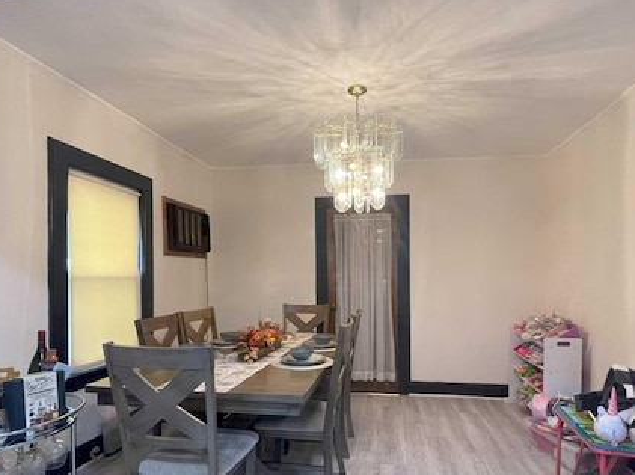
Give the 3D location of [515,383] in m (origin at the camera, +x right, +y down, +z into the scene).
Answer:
(1.98, 1.47, 3.61)

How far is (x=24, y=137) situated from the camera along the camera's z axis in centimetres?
230

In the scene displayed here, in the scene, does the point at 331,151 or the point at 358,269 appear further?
the point at 358,269

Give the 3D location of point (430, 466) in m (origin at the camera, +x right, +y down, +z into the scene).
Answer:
(0.74, 1.49, 2.32)

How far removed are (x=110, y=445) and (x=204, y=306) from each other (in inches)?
66.9

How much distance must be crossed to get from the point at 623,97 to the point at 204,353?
2.96 metres

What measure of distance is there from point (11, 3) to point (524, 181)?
396 centimetres

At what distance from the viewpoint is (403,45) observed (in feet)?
6.85

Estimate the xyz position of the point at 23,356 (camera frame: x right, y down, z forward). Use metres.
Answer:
(-1.58, 0.66, 2.15)

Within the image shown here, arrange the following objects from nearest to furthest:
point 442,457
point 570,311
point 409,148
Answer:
point 442,457, point 570,311, point 409,148

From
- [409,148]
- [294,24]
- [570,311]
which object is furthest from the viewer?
[409,148]

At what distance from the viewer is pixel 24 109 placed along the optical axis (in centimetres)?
231

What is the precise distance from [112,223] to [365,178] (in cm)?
189

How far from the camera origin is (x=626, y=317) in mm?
2341

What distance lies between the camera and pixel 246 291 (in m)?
4.35

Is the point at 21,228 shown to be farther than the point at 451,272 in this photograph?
No

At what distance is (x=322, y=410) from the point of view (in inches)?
87.1

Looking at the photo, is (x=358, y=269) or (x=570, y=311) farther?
(x=358, y=269)

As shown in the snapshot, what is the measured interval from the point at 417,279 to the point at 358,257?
714mm

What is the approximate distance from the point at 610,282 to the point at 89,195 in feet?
11.9

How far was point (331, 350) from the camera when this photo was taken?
2.57 m

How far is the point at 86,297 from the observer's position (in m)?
2.70

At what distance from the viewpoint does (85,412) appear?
254cm
